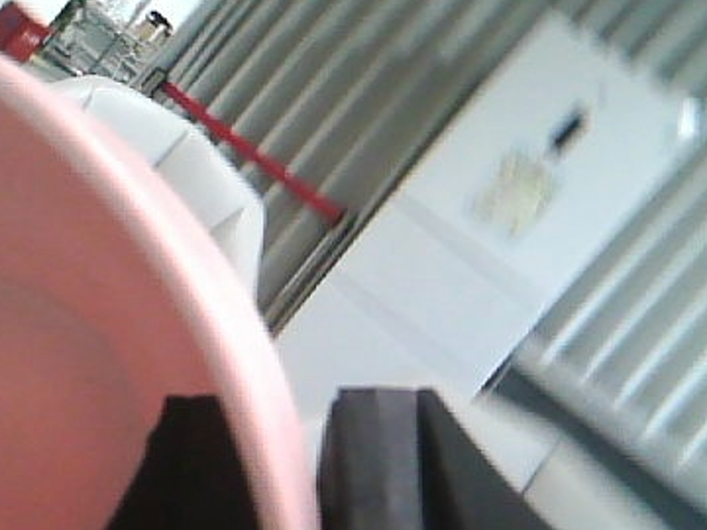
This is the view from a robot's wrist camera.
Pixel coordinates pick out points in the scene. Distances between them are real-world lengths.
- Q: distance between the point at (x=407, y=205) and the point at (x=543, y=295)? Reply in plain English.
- distance from the point at (x=407, y=205) to the point at (x=543, y=295) is roughly 0.48 metres
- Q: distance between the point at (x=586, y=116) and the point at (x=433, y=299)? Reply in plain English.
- distance from the point at (x=586, y=116) to the point at (x=433, y=299) is roughly 0.70 metres
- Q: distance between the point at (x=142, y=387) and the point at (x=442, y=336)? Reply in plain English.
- distance from the point at (x=142, y=387) to the point at (x=442, y=336) is roughly 2.80 metres
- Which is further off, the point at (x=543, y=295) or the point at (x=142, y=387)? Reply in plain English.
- Of the point at (x=543, y=295) and the point at (x=142, y=387), the one sitting further away is the point at (x=543, y=295).
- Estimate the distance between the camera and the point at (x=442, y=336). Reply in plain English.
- Along the camera's viewing axis, the point at (x=442, y=336) is 2.92 metres out.
